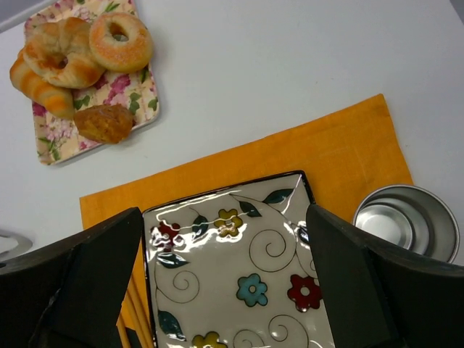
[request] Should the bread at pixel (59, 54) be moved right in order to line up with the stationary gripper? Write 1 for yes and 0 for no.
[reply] 1
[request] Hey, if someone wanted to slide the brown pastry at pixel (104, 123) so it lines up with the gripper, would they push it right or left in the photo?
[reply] right
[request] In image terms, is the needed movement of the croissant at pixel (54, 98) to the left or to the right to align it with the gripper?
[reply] right
